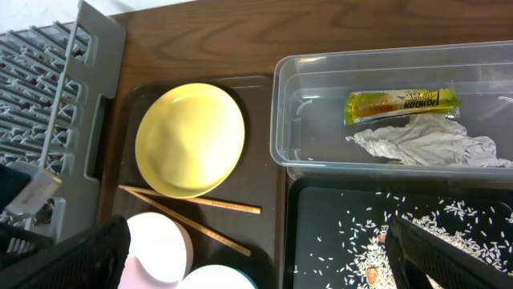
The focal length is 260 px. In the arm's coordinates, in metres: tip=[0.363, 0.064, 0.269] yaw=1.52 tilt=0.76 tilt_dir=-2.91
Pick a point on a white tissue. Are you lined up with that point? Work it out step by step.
White tissue: at (431, 143)
Where the gripper would land if it went straight down: (305, 228)
Gap right in the image ≈ 0.162 m
Gap up in the image ≈ 0.103 m
Image right, in the arm's axes = (cos(yaw), sin(yaw)) = (cos(1.52), sin(1.52)) = (0.051, 0.999)
Image up, in the arm's axes = (-sin(yaw), cos(yaw)) = (-0.999, 0.051)
Move = gap right × image right + gap up × image up = 0.162 × (0.051, 0.999) + 0.103 × (-0.999, 0.051) = (-0.095, 0.167) m
Target = tip + move = (0.363, 0.064) + (-0.095, 0.167) = (0.268, 0.231) m
Length of the move = √((-0.095)² + 0.167²) = 0.192 m
Lined up (within 0.02 m)? 0.192 ≥ 0.02, so no
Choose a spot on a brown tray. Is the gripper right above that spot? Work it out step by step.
Brown tray: at (253, 185)
Where the gripper would land if it went straight down: (305, 228)
Gap right in the image ≈ -0.072 m
Gap up in the image ≈ 0.058 m
Image right, in the arm's axes = (cos(yaw), sin(yaw)) = (cos(1.52), sin(1.52)) = (0.051, 0.999)
Image up, in the arm's axes = (-sin(yaw), cos(yaw)) = (-0.999, 0.051)
Move = gap right × image right + gap up × image up = -0.072 × (0.051, 0.999) + 0.058 × (-0.999, 0.051) = (-0.062, -0.069) m
Target = tip + move = (0.363, 0.064) + (-0.062, -0.069) = (0.301, -0.005) m
Length of the move = √((-0.062)² + (-0.069)²) = 0.093 m
Lined up (within 0.02 m)? 0.093 ≥ 0.02, so no
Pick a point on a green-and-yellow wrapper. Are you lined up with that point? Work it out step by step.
Green-and-yellow wrapper: at (387, 103)
Where the gripper would land if it went straight down: (305, 228)
Gap right in the image ≈ 0.116 m
Gap up in the image ≈ 0.158 m
Image right, in the arm's axes = (cos(yaw), sin(yaw)) = (cos(1.52), sin(1.52)) = (0.051, 0.999)
Image up, in the arm's axes = (-sin(yaw), cos(yaw)) = (-0.999, 0.051)
Move = gap right × image right + gap up × image up = 0.116 × (0.051, 0.999) + 0.158 × (-0.999, 0.051) = (-0.152, 0.124) m
Target = tip + move = (0.363, 0.064) + (-0.152, 0.124) = (0.211, 0.188) m
Length of the move = √((-0.152)² + 0.124²) = 0.196 m
Lined up (within 0.02 m)? 0.196 ≥ 0.02, so no
